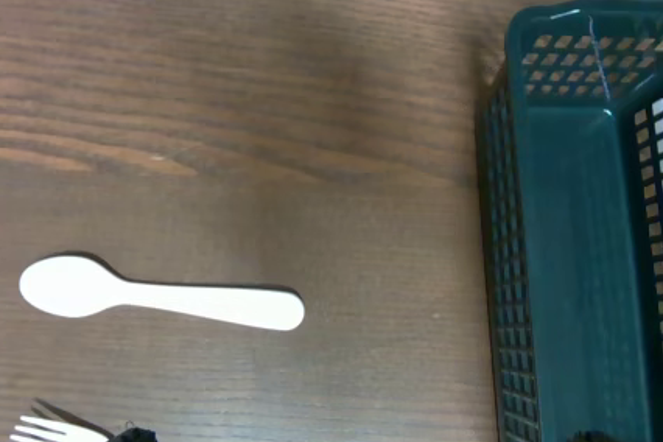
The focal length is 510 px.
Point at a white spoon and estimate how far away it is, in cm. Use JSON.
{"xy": [69, 287], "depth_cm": 28.7}
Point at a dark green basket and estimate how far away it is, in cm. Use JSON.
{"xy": [632, 319], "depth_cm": 32.8}
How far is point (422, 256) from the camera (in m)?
0.319
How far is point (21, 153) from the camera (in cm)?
29.3
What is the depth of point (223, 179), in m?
0.307
